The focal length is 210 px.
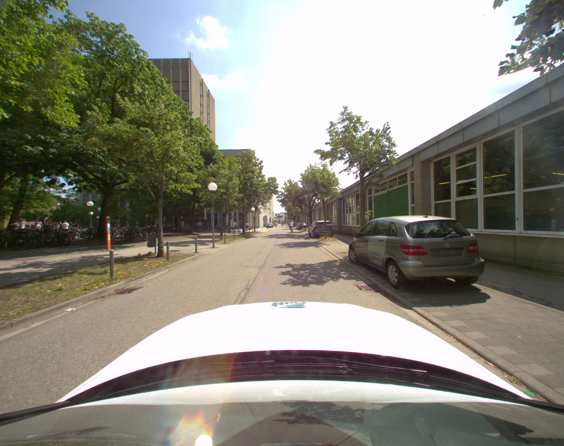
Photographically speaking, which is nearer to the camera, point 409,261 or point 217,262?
point 409,261

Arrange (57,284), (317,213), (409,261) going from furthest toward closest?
(317,213), (57,284), (409,261)

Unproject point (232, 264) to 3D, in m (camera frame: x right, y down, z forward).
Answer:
(-2.06, 1.59, 8.04)

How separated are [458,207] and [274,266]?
7.58 m

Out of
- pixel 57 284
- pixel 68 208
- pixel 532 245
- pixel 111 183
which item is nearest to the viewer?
pixel 57 284

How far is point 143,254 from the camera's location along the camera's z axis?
33.7 ft

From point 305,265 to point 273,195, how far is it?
23.2m

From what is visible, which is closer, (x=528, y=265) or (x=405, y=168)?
(x=528, y=265)

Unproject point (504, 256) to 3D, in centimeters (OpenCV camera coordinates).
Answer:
(662, 103, 638)

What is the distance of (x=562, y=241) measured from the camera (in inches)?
198

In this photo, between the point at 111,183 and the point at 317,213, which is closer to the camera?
the point at 111,183

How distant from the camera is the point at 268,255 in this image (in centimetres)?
989

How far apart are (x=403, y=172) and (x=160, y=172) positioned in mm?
12371

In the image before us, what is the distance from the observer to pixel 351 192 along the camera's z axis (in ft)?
64.4

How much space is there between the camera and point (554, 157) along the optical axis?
54.6 feet

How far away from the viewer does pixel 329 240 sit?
661 inches

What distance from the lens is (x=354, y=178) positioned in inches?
348

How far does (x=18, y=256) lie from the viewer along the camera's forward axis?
959 cm

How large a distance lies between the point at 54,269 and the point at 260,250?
777cm

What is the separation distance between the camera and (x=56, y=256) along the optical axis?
30.9 ft

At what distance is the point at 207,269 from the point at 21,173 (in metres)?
16.4

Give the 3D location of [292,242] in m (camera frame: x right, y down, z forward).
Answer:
(0.48, 1.57, 16.28)

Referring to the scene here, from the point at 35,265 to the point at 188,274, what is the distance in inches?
234
